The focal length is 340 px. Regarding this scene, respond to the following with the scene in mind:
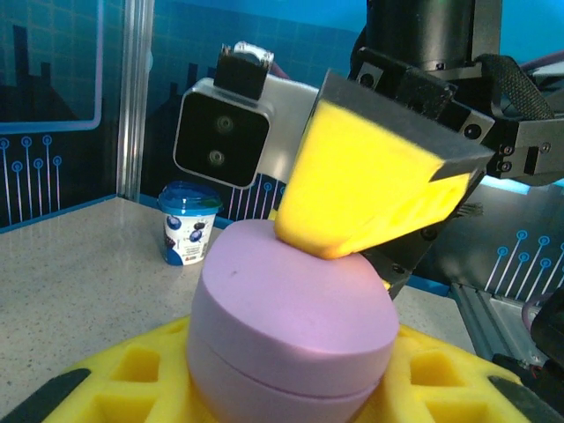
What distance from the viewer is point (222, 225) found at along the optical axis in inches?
29.32

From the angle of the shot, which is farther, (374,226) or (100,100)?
(100,100)

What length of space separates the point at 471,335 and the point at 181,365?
1.824 ft

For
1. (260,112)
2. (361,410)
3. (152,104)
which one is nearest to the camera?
(361,410)

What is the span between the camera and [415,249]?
148 mm

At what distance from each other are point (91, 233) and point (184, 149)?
489 mm

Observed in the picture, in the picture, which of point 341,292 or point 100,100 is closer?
point 341,292

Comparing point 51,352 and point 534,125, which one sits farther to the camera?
point 51,352

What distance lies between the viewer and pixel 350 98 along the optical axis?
89mm

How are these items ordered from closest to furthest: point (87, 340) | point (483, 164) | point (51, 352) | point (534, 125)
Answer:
point (483, 164) → point (534, 125) → point (51, 352) → point (87, 340)

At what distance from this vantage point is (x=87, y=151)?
678mm

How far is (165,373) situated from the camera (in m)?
0.060

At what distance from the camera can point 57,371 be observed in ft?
1.028

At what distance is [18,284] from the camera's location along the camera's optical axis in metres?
0.415

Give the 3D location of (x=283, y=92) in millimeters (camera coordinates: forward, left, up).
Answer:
(158, -1, 55)

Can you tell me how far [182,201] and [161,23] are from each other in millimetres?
429

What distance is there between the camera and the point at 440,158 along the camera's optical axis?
0.247 feet

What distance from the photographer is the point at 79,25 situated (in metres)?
0.588

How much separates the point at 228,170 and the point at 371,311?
0.402 feet

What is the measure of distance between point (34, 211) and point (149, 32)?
16.27 inches

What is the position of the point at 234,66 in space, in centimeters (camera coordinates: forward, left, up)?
(15.5, 2.1, 6.5)

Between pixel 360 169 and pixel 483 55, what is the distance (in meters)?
0.167

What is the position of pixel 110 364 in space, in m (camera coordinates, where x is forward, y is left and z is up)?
(0.062, 0.031, -0.028)
